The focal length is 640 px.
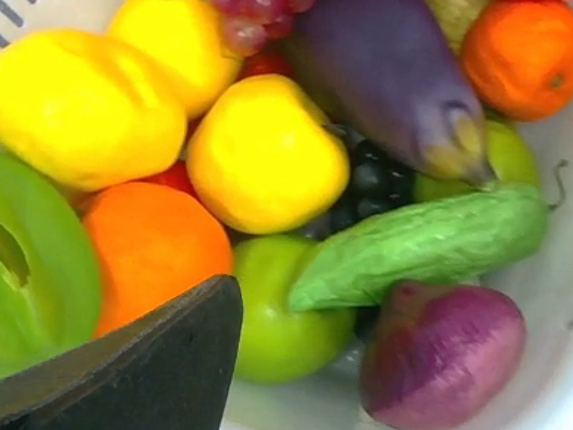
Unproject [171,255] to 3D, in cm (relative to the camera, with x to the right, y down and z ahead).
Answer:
(-4.4, 1.6, 26.9)

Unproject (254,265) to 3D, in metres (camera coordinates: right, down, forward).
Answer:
(-0.014, 0.024, 0.308)

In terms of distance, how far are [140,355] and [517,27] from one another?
10.72 inches

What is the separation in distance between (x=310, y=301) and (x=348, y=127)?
0.091 meters

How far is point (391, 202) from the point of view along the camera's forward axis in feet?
1.089

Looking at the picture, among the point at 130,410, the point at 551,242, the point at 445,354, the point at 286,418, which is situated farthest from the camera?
the point at 551,242

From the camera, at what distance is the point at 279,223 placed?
1.023 ft

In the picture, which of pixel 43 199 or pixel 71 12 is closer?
pixel 43 199

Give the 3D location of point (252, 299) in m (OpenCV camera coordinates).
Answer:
(-0.014, 0.038, 0.300)

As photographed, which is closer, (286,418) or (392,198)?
(286,418)

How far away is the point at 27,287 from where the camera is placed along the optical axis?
0.221 m

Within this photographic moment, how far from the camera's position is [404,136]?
0.935ft

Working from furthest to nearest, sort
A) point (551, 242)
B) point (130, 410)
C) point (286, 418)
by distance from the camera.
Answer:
point (551, 242) → point (286, 418) → point (130, 410)

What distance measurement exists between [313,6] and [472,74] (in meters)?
0.095

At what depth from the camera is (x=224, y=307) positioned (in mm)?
144

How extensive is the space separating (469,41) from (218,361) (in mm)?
252

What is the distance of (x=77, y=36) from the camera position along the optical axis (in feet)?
0.893

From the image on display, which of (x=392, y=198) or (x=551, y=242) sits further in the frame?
(x=392, y=198)

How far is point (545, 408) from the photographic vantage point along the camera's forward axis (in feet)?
0.685

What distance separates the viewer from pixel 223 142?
30.3cm

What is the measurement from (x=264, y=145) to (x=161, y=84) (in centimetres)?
5.0

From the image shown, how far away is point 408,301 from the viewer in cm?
26.3
